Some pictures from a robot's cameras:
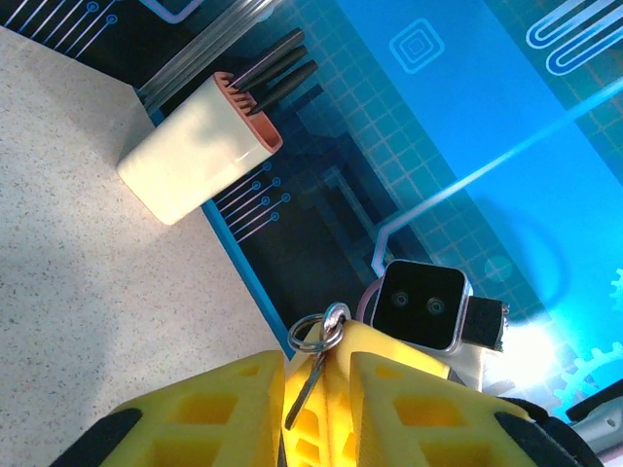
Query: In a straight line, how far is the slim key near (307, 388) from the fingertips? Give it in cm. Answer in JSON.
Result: {"value_cm": 1.0}
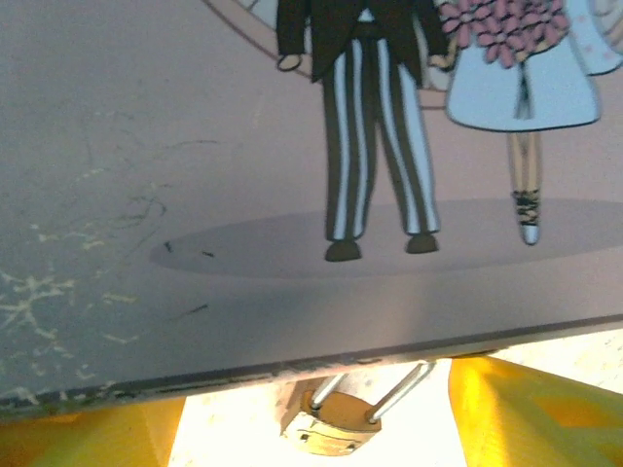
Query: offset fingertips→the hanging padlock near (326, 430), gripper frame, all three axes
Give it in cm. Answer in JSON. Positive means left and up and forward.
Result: {"left_cm": -0.3, "up_cm": -4.1, "forward_cm": 1.3}
